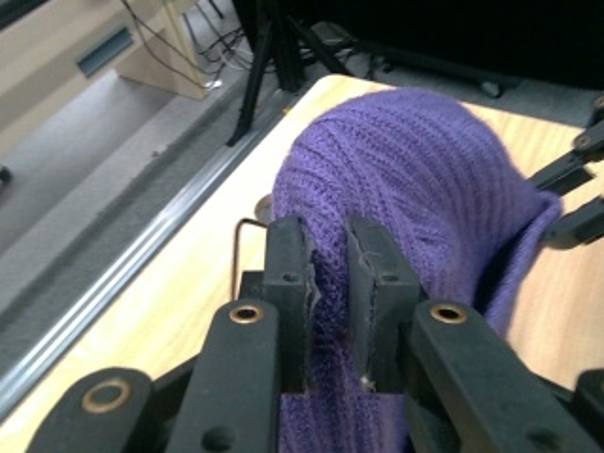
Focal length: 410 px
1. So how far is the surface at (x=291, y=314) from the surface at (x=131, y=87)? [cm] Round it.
194
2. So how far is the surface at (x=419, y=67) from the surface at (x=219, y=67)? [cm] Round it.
81
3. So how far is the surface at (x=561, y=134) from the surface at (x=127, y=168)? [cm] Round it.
134
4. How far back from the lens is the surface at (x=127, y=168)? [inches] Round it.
57
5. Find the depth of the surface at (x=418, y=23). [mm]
1358
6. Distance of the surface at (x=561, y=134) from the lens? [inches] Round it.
19
